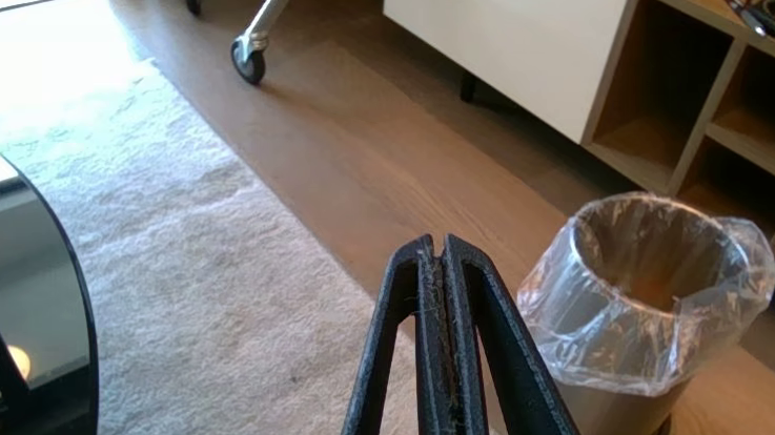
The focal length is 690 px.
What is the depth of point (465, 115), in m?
1.46
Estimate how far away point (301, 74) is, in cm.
152.7
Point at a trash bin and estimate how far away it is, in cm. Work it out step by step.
Location: (614, 310)
Opposite edges: (546, 250), (701, 365)
Apparent size = sqrt((701 - 546)**2 + (365 - 250)**2) = 193 px
Actual size ~ 20.0 cm
Distance = focal length * actual size / apparent size = 690 * 20.0 / 193 = 71.5 cm
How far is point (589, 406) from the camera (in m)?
0.82
